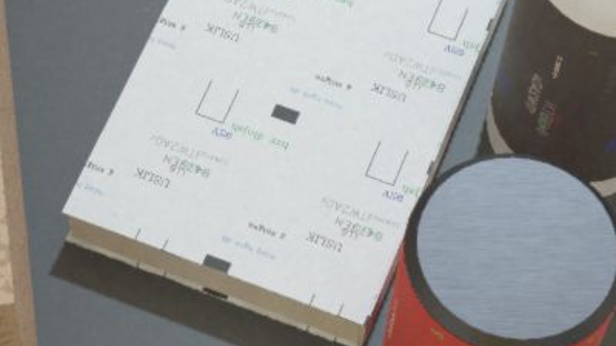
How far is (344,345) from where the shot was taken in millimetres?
771

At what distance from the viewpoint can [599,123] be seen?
75.1cm

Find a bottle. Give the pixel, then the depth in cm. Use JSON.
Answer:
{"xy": [612, 3], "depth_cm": 68.3}

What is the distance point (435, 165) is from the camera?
795 millimetres

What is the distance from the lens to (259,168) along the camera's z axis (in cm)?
77.7

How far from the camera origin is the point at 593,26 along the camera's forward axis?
69.8 cm

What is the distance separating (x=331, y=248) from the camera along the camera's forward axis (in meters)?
0.763

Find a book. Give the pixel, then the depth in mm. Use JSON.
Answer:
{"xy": [293, 102], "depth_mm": 792}

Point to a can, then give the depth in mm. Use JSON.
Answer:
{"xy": [499, 305], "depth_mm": 661}
